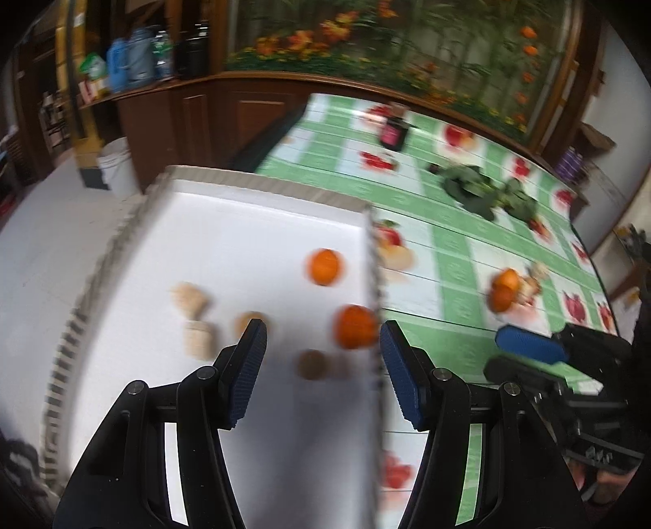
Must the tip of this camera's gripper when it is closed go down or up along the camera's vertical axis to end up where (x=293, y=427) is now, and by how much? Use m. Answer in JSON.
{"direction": "down", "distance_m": 0.072}

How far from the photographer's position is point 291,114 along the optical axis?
469 mm

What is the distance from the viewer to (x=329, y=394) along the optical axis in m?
0.159

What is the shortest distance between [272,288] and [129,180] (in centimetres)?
172.2

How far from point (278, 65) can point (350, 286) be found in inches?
47.94

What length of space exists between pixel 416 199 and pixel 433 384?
1.025ft

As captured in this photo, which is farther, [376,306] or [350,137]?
[350,137]

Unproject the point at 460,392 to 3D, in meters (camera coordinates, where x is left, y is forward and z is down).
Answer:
(-0.043, 0.063, 0.040)

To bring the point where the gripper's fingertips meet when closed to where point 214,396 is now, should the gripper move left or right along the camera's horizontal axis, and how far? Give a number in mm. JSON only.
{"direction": "left", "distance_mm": 32}

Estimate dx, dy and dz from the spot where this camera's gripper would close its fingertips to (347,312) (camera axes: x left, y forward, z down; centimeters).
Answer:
(-1.8, 4.4, -0.2)

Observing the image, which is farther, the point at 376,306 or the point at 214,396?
the point at 376,306

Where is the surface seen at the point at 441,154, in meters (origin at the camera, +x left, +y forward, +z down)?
(-0.261, 0.469, -0.245)

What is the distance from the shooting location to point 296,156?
35.6 centimetres

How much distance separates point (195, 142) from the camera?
113.8 cm

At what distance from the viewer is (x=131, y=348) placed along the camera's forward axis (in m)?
0.141

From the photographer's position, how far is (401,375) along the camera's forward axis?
3.17 inches

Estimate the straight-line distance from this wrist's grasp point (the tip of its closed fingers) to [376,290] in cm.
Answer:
7.7

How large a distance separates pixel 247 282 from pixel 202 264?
0.146ft

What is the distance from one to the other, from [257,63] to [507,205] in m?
1.220

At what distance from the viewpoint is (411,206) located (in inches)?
12.59

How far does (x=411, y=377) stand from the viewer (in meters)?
0.073

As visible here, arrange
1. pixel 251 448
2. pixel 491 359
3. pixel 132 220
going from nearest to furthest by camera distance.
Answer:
pixel 491 359
pixel 251 448
pixel 132 220

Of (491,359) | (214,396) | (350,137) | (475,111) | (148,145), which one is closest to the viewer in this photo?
(214,396)

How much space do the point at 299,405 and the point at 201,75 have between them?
138.8 cm

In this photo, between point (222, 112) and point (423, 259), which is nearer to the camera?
point (423, 259)

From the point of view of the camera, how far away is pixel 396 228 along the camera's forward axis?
0.939ft

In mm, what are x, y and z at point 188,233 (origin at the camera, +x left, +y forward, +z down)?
(129, 216, -31)
